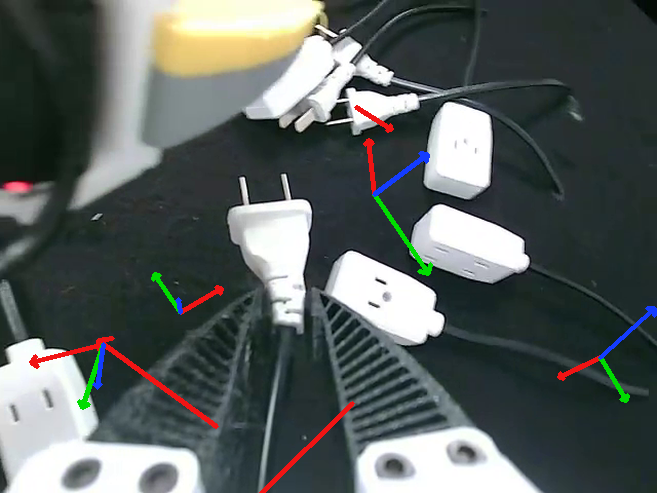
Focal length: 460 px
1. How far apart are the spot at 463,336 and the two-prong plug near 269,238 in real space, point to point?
about 0.136 m
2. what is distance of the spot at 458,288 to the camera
about 0.242 m
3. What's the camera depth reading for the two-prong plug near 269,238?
about 0.128 m
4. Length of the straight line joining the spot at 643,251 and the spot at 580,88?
about 0.110 m
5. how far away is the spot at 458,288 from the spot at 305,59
about 0.140 m
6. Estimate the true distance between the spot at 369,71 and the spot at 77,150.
about 0.212 m
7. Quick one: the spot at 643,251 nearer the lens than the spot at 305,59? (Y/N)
N
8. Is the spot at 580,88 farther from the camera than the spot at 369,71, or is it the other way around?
the spot at 580,88
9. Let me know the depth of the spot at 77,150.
about 0.079 m
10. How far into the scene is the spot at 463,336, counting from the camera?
about 0.226 m
